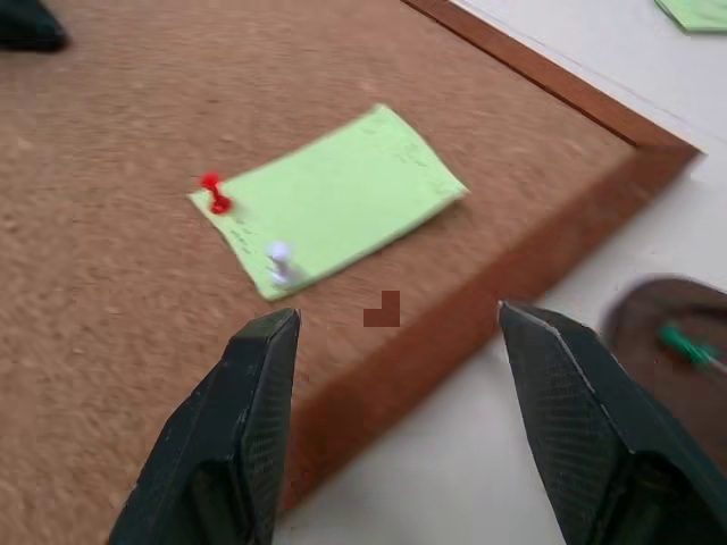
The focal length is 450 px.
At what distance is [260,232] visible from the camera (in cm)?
14.8

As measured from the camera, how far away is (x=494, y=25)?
0.802 ft

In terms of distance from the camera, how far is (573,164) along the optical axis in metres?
0.170

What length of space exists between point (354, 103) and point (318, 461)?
5.54 inches

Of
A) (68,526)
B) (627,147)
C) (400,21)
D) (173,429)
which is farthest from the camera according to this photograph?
(400,21)

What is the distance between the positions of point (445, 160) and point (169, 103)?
11.4 centimetres

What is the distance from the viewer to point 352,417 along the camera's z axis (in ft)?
0.367

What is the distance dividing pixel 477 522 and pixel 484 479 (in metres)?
0.011

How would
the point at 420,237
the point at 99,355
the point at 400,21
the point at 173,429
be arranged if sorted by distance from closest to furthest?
1. the point at 173,429
2. the point at 99,355
3. the point at 420,237
4. the point at 400,21

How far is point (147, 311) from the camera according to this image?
0.131 metres

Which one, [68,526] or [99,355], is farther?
[99,355]

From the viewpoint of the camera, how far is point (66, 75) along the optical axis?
187mm

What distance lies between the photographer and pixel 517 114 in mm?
185

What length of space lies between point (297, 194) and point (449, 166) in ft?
0.189

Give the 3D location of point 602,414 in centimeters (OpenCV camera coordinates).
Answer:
(3.5, 2.1, 6.3)

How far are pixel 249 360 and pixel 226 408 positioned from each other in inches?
0.42

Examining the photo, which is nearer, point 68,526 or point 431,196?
point 68,526

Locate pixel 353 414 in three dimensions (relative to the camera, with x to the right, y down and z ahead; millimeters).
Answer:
(0, 36, 112)

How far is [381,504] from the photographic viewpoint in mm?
111

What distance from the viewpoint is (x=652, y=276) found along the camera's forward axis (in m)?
0.153

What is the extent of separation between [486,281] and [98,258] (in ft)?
0.399

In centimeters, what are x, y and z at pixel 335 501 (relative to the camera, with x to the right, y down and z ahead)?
(-0.5, 5.8, 11.1)

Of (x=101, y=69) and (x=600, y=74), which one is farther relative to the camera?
(x=600, y=74)
